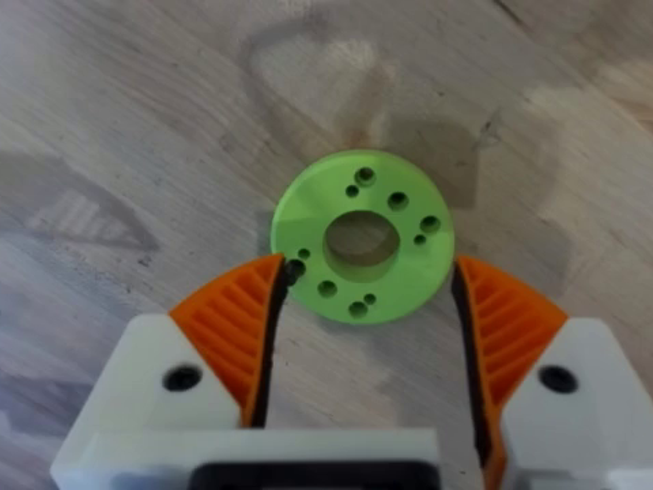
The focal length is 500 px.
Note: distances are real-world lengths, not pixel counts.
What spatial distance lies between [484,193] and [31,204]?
0.236 metres

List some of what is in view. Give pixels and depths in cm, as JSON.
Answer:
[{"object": "disc", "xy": [363, 253], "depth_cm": 26.1}]

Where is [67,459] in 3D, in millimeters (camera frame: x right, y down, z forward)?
(-51, 42, 101)

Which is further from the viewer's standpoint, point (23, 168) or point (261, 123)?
point (23, 168)

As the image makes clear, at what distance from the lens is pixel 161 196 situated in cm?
26.2

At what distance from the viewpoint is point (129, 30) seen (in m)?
0.232

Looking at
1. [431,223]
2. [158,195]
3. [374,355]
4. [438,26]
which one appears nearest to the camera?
[438,26]

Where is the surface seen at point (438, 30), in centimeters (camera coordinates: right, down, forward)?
(5.0, -9.5, 21.7)

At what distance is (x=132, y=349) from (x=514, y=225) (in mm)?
189

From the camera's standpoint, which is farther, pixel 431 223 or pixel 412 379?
pixel 412 379

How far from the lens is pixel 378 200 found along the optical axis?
230 mm

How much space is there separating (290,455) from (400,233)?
0.153 metres

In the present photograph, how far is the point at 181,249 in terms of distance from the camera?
273 mm

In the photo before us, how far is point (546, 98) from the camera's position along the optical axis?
0.730ft

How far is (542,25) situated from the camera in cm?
21.1

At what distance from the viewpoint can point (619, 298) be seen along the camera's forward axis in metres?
0.256

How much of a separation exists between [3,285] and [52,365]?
0.056 meters

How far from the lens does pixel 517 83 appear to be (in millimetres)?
221
